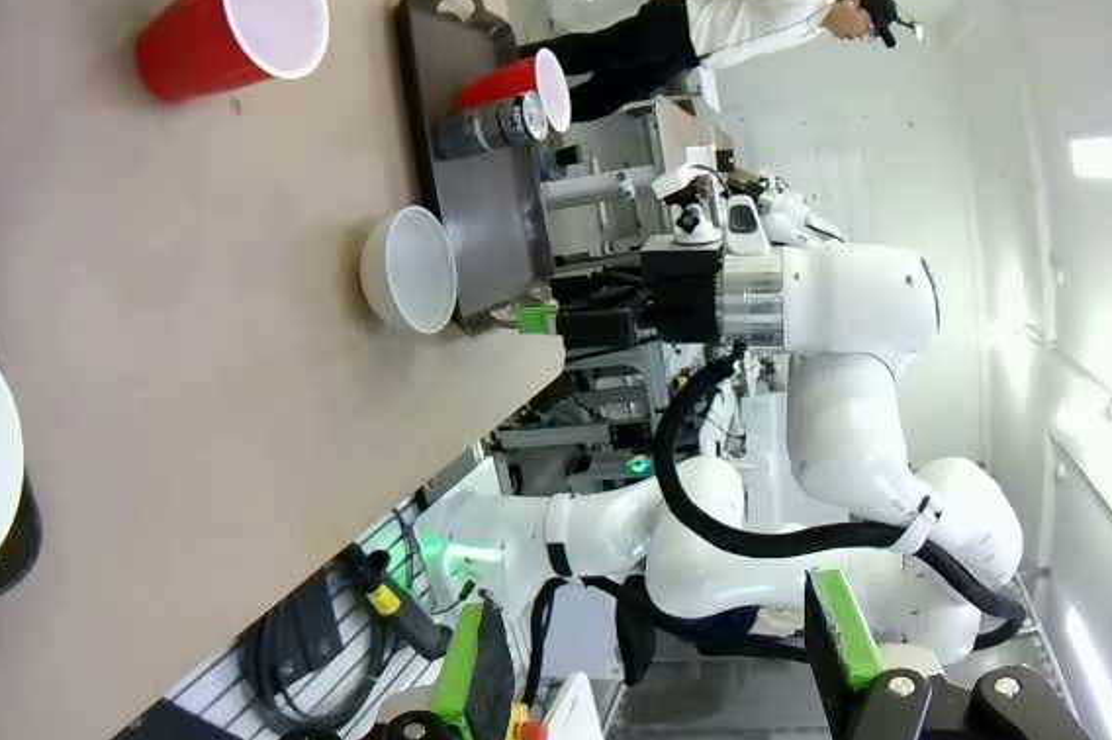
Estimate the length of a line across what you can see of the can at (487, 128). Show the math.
Real size ≈ 12.3 cm
Edge pixels: (434, 143), (544, 114)
Size in pixels = √((544 - 434)² + (143 - 114)²) = 114 px
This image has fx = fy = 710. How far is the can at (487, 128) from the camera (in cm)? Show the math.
Depth = focal length · real size / size in pixels = 710 · 12.3 / 114 = 76.6 cm
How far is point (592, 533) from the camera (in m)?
0.83
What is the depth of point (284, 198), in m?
0.57
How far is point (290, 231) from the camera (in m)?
0.58
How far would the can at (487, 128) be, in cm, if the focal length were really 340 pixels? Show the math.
Depth = focal length · real size / size in pixels = 340 · 12.3 / 114 = 36.7 cm
